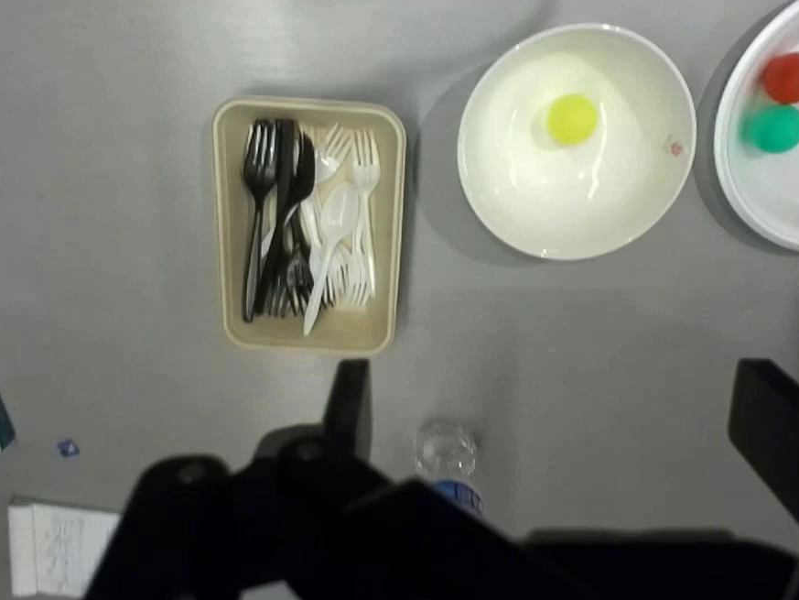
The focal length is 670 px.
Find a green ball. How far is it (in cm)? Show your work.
Location: (776, 126)
Edges: (775, 105), (775, 153)
Apparent size = 153 - 105 = 48 px
True size ≈ 3.8 cm
Distance = focal length × true size / apparent size = 670 × 3.8 / 48 = 53.0 cm
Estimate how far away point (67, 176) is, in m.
0.59
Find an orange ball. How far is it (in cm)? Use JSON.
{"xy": [793, 74], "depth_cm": 52.6}
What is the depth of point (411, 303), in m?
0.64
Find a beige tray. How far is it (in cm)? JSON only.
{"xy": [353, 332], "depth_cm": 62.4}
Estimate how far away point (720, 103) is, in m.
0.55
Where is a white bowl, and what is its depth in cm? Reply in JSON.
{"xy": [565, 200], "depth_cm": 57.7}
